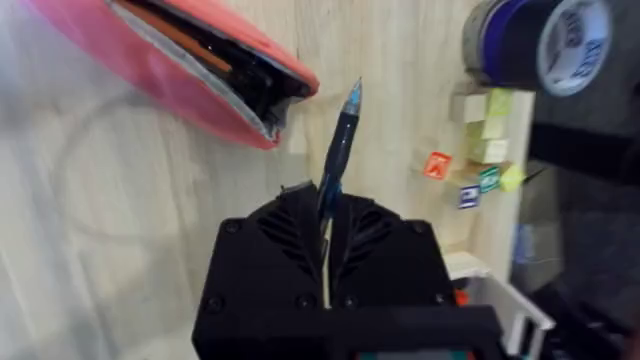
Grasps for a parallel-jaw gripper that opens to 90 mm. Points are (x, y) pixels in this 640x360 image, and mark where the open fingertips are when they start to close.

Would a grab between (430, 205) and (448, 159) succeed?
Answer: No

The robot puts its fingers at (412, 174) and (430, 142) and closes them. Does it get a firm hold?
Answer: Yes

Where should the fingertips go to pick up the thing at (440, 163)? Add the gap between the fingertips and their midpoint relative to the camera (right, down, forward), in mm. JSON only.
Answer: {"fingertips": [[419, 177], [434, 143]], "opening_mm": 44, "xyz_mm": [122, -17, 439]}

